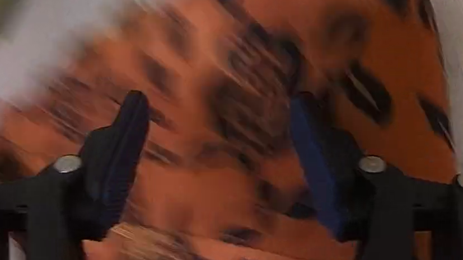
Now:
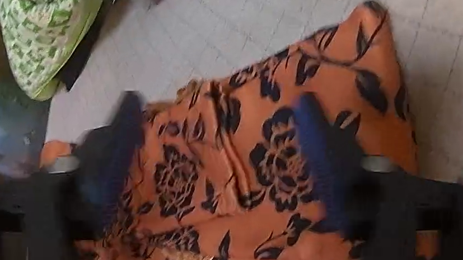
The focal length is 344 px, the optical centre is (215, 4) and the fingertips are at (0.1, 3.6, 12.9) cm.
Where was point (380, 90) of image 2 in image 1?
out of view
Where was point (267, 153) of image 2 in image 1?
[234, 91]
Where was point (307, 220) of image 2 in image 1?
[287, 190]
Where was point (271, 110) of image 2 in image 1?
[237, 30]
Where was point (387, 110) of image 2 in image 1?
[408, 16]
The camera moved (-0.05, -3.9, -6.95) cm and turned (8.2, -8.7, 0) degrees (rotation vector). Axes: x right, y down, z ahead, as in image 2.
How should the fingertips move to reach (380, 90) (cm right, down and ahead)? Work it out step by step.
Same point in image 1: out of view, so can't triangulate
Depth by eye ≈ 17.5 cm
Right of the camera ≈ 9.4 cm
Down from the camera ≈ 4.9 cm
Offset = (right, down, depth) − fingertips = (9.4, 4.9, 17.5) − (0.1, 3.6, 12.9) = (9.3, 1.3, 4.6) cm
Would closing now pinch that exact spot? no
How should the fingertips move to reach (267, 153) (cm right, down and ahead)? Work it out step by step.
Same point in image 1: (234, 91)
Lens distortion: too large to triangulate
Depth by eye ≈ 23.5 cm
Right of the camera ≈ 3.9 cm
Down from the camera ≈ 11.0 cm
Offset = (right, down, depth) − fingertips = (3.9, 11.0, 23.5) − (0.1, 3.6, 12.9) = (3.8, 7.4, 10.6) cm
Would closing now pinch that exact spot? no
